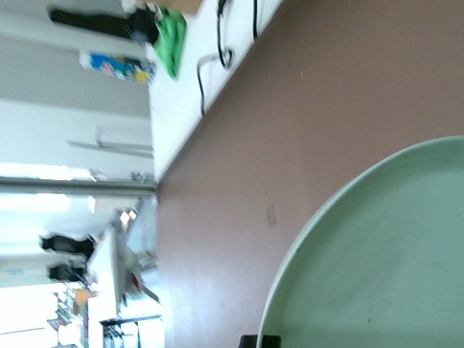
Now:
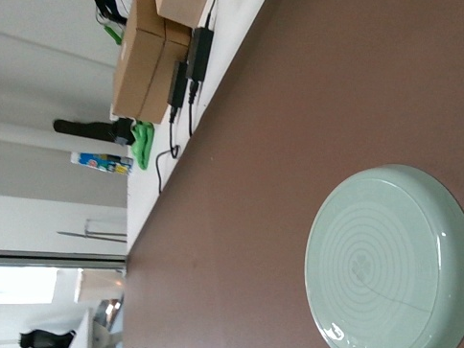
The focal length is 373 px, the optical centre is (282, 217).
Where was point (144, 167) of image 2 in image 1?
[174, 75]
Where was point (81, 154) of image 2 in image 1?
[92, 55]
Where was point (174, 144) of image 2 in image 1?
[225, 47]
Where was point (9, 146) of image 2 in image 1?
[1, 38]
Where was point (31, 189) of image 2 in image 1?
[34, 93]
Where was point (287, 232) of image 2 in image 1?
out of view
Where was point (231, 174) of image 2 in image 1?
[344, 103]
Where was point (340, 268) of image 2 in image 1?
out of view
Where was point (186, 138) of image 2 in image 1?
[246, 40]
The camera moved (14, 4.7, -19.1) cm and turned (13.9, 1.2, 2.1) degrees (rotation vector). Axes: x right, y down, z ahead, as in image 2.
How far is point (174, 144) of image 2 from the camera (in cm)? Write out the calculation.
Same point in image 1: (225, 47)
Lens distortion: small
With the camera's turn undone = (225, 47) rotated by (-13.9, -1.2, -2.1) degrees = (217, 149)
Disparity in x = 217 - 174 = 43 px
Pixels from centre = 217 - 282 = -65 px
Depth = (focal length * move right - pixels from centre * move ahead) / disparity = (373 * 14 - (-65) * (-19.1)) / 43 = (5222 - 1241.5) / 43 = 3980.5 / 43 = 92.6 cm
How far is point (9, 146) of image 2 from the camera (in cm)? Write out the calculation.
Same point in image 1: (1, 38)
Lens distortion: small
With the camera's turn undone = (1, 38) rotated by (-13.9, -1.2, -2.1) degrees = (7, 147)
Disparity in x = 7 - 9 = -2 px, too small to triangulate
Depth by eye ~ 239.1 cm
